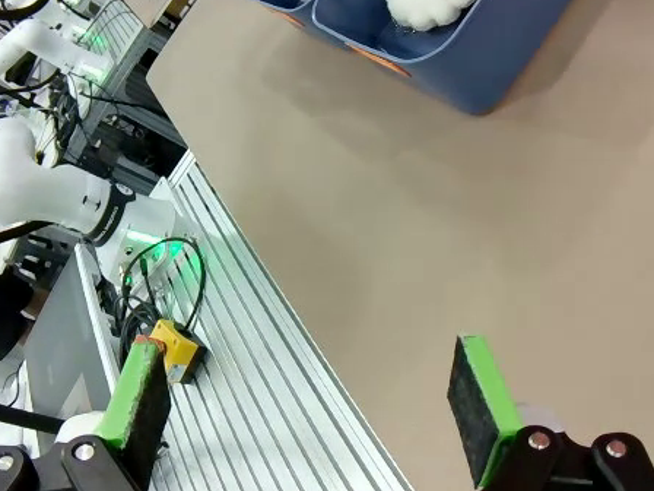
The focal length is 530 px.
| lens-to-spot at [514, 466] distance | 9 centimeters |
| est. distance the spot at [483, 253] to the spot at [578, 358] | 11 centimeters |
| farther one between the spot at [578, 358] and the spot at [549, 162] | the spot at [549, 162] |
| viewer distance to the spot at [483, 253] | 39 centimeters |
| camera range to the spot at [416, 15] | 46 centimeters |
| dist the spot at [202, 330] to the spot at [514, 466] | 80 centimeters |
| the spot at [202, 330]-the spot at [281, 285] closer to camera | the spot at [281, 285] |
